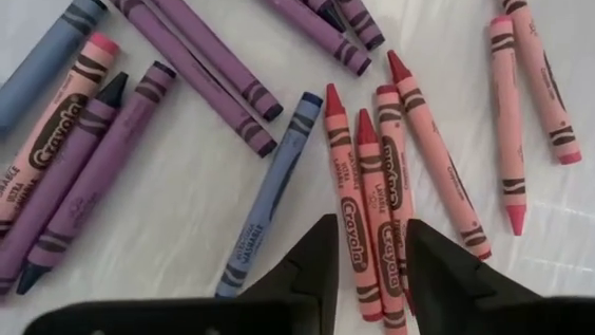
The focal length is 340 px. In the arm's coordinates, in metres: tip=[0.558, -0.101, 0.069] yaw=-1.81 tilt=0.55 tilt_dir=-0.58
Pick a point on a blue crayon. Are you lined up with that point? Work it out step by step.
Blue crayon: pixel (29, 80)
Where the gripper would land: (353, 232)
Error right in the image ≈ -0.117 m
Error up in the image ≈ 0.053 m
Image right, in the arm's axes = (cos(yaw), sin(yaw)) = (cos(-1.81), sin(-1.81)) = (-0.237, -0.972)
Image up, in the arm's axes = (-sin(yaw), cos(yaw)) = (0.972, -0.237)
Move = error right * image right + error up * image up = -0.117 * (-0.237, -0.972) + 0.053 * (0.972, -0.237) = (0.079, 0.101) m
New position = tip + move = (0.558, -0.101) + (0.079, 0.101) = (0.637, 0.000) m
Length of the move = sqrt(0.079^2 + 0.101^2) = 0.128 m
Lined up (within 0.02 m)? 0.128 >= 0.02, so no
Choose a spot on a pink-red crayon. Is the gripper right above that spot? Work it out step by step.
Pink-red crayon: pixel (510, 130)
Where the gripper would land: (353, 232)
Error right in the image ≈ 0.069 m
Error up in the image ≈ 0.044 m
Image right, in the arm's axes = (cos(yaw), sin(yaw)) = (cos(-1.81), sin(-1.81)) = (-0.237, -0.972)
Image up, in the arm's axes = (-sin(yaw), cos(yaw)) = (0.972, -0.237)
Move = error right * image right + error up * image up = 0.069 * (-0.237, -0.972) + 0.044 * (0.972, -0.237) = (0.026, -0.077) m
New position = tip + move = (0.558, -0.101) + (0.026, -0.077) = (0.584, -0.178) m
Length of the move = sqrt(0.026^2 + (-0.077)^2) = 0.081 m
Lined up (within 0.02 m)? 0.081 >= 0.02, so no
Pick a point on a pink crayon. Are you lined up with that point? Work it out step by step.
Pink crayon: pixel (390, 107)
Where the gripper would land: (353, 232)
Error right in the image ≈ 0.015 m
Error up in the image ≈ 0.050 m
Image right, in the arm's axes = (cos(yaw), sin(yaw)) = (cos(-1.81), sin(-1.81)) = (-0.237, -0.972)
Image up, in the arm's axes = (-sin(yaw), cos(yaw)) = (0.972, -0.237)
Move = error right * image right + error up * image up = 0.015 * (-0.237, -0.972) + 0.050 * (0.972, -0.237) = (0.045, -0.026) m
New position = tip + move = (0.558, -0.101) + (0.045, -0.026) = (0.603, -0.127) m
Length of the move = sqrt(0.045^2 + (-0.026)^2) = 0.052 m
Lined up (within 0.02 m)? 0.052 >= 0.02, so no
